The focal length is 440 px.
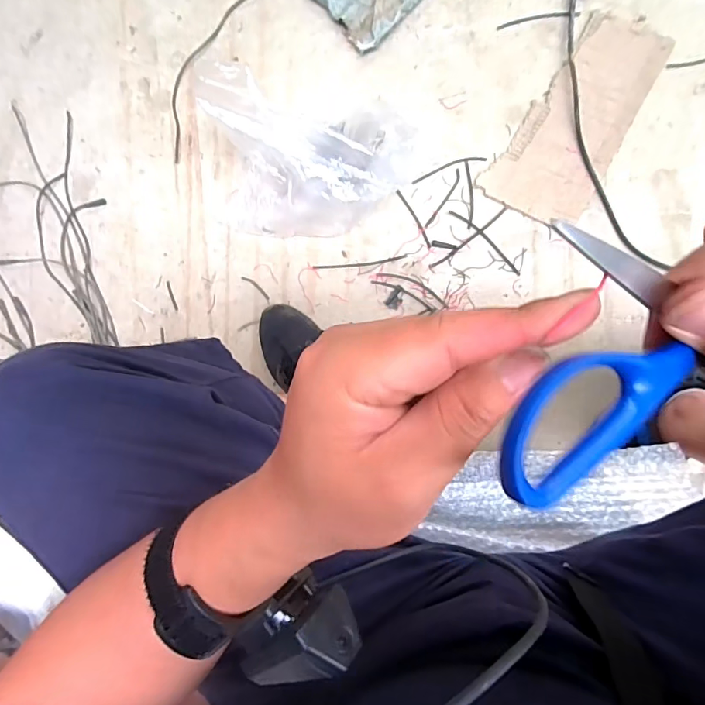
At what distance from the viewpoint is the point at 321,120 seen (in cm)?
70.6

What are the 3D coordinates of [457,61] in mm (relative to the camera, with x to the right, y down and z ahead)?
(160, -443, 676)

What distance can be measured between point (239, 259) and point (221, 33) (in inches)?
14.43

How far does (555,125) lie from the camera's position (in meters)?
0.653

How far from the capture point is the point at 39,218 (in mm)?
792

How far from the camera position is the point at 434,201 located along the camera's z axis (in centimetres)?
68.9

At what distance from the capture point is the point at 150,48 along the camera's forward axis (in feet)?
2.459

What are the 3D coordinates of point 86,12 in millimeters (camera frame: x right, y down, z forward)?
(-459, -586, 767)

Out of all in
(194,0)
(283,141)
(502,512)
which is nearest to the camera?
(502,512)

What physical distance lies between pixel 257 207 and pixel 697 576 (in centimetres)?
66.3

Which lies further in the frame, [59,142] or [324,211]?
[59,142]

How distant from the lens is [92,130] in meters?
0.774

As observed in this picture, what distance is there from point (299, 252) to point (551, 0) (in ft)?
1.708

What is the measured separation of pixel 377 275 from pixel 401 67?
320mm

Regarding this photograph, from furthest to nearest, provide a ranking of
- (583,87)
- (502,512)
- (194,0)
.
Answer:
(194,0) → (583,87) → (502,512)

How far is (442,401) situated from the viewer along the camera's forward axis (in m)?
0.139

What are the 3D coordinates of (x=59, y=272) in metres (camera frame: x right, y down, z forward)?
(-0.524, -0.143, 0.794)

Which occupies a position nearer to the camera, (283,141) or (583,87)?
(283,141)

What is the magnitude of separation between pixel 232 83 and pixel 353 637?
58.7cm

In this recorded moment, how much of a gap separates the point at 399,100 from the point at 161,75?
403 mm

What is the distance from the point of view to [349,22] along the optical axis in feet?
2.232

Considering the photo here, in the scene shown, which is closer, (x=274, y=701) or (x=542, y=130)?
(x=274, y=701)

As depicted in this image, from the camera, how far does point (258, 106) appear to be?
557 mm
